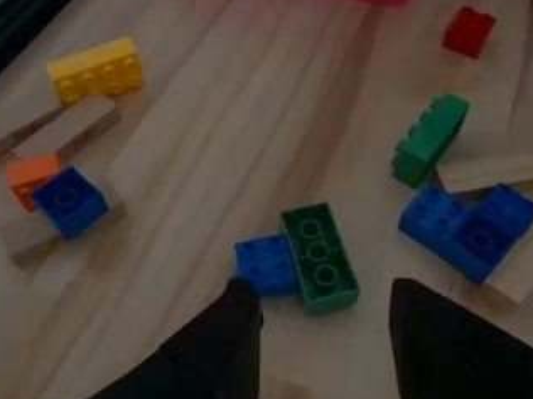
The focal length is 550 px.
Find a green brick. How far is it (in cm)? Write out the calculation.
Location: (328, 281)
Opposite edges: (306, 207), (335, 311)
Apparent size = sqrt((335 - 306)**2 + (311 - 207)**2) = 108 px
True size ~ 6.7 cm
Distance = focal length * true size / apparent size = 550 * 6.7 / 108 = 34.1 cm
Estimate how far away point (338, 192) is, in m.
0.376
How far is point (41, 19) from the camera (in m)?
0.462
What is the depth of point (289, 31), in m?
0.464
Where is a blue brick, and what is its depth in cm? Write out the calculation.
Location: (68, 199)
Opposite edges: (52, 179), (90, 224)
Apparent size = sqrt((90 - 52)**2 + (224 - 179)**2) = 59 px
True size ~ 3.7 cm
Distance = focal length * true size / apparent size = 550 * 3.7 / 59 = 34.5 cm
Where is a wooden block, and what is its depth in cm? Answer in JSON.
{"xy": [476, 174], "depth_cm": 36.6}
